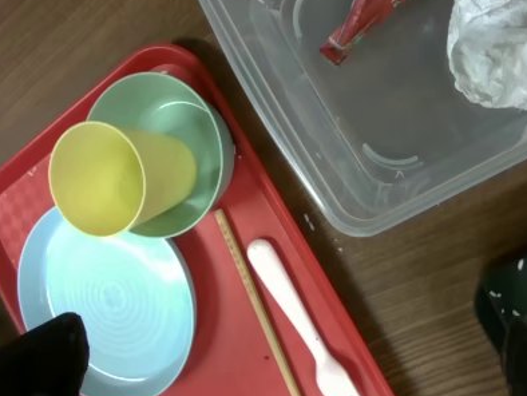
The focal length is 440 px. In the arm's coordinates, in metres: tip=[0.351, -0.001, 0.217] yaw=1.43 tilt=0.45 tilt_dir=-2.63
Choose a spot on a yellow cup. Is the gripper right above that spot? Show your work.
Yellow cup: at (111, 177)
Going straight down, the gripper lands at: (366, 229)
Error right in the picture ≈ -0.195 m
Error up in the picture ≈ 0.016 m
Picture right, in the arm's axes = (cos(yaw), sin(yaw)) = (cos(1.43), sin(1.43)) = (0.140, 0.990)
Picture up, in the arm's axes = (-sin(yaw), cos(yaw)) = (-0.990, 0.140)
Move = error right × picture right + error up × picture up = -0.195 × (0.140, 0.990) + 0.016 × (-0.990, 0.140) = (-0.043, -0.191) m
New position = tip + move = (0.351, -0.001) + (-0.043, -0.191) = (0.308, -0.192) m
Distance to move = √((-0.043)² + (-0.191)²) = 0.196 m
Lined up (within 0.02 m)? 0.196 ≥ 0.02, so no
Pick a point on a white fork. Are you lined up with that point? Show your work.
White fork: at (298, 325)
Going straight down, the gripper lands at: (366, 229)
Error right in the picture ≈ -0.061 m
Error up in the picture ≈ -0.098 m
Picture right, in the arm's axes = (cos(yaw), sin(yaw)) = (cos(1.43), sin(1.43)) = (0.140, 0.990)
Picture up, in the arm's axes = (-sin(yaw), cos(yaw)) = (-0.990, 0.140)
Move = error right × picture right + error up × picture up = -0.061 × (0.140, 0.990) + (-0.098) × (-0.990, 0.140) = (0.088, -0.074) m
New position = tip + move = (0.351, -0.001) + (0.088, -0.074) = (0.439, -0.075) m
Distance to move = √(0.088² + (-0.074)²) = 0.115 m
Lined up (within 0.02 m)? 0.115 ≥ 0.02, so no
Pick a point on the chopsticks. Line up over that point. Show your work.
Chopsticks: at (258, 305)
Going straight down, the gripper lands at: (366, 229)
Error right in the picture ≈ -0.095 m
Error up in the picture ≈ -0.086 m
Picture right, in the arm's axes = (cos(yaw), sin(yaw)) = (cos(1.43), sin(1.43)) = (0.140, 0.990)
Picture up, in the arm's axes = (-sin(yaw), cos(yaw)) = (-0.990, 0.140)
Move = error right × picture right + error up × picture up = -0.095 × (0.140, 0.990) + (-0.086) × (-0.990, 0.140) = (0.072, -0.106) m
New position = tip + move = (0.351, -0.001) + (0.072, -0.106) = (0.423, -0.107) m
Distance to move = √(0.072² + (-0.106)²) = 0.128 m
Lined up already (within 0.02 m)? 0.128 ≥ 0.02, so no
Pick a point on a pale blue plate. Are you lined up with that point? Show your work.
Pale blue plate: at (111, 299)
Going straight down, the gripper lands at: (366, 229)
Error right in the picture ≈ -0.238 m
Error up in the picture ≈ -0.099 m
Picture right, in the arm's axes = (cos(yaw), sin(yaw)) = (cos(1.43), sin(1.43)) = (0.140, 0.990)
Picture up, in the arm's axes = (-sin(yaw), cos(yaw)) = (-0.990, 0.140)
Move = error right × picture right + error up × picture up = -0.238 × (0.140, 0.990) + (-0.099) × (-0.990, 0.140) = (0.065, -0.249) m
New position = tip + move = (0.351, -0.001) + (0.065, -0.249) = (0.416, -0.250) m
Distance to move = √(0.065² + (-0.249)²) = 0.257 m
Lined up (within 0.02 m)? 0.257 ≥ 0.02, so no
